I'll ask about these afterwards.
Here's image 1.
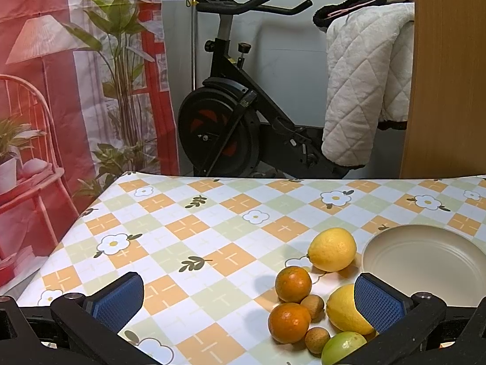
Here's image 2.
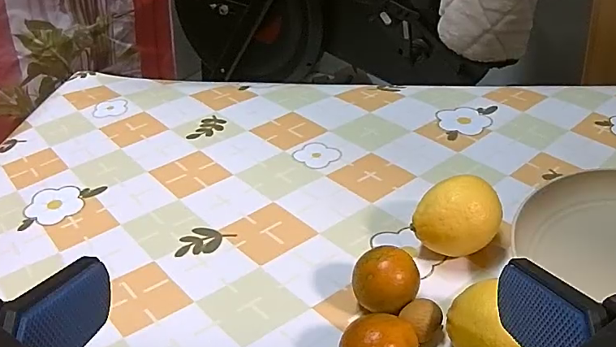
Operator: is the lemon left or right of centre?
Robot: Right
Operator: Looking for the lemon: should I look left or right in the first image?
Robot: Right
